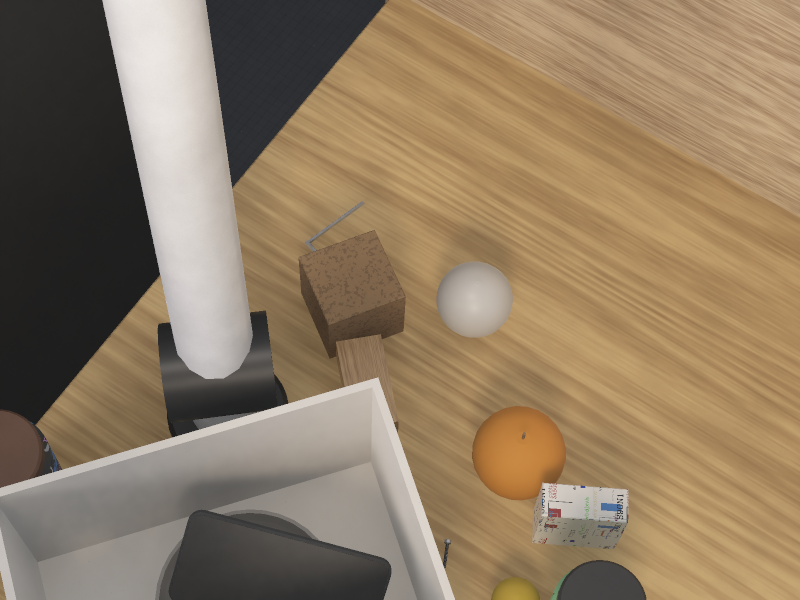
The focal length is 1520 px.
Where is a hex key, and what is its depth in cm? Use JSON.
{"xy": [331, 225], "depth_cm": 138.9}
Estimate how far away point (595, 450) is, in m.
1.30
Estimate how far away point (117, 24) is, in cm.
88.0
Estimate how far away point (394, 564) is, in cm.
125.5
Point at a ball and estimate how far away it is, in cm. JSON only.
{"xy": [474, 299], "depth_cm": 129.4}
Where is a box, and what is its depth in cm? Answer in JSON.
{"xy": [580, 515], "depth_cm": 120.1}
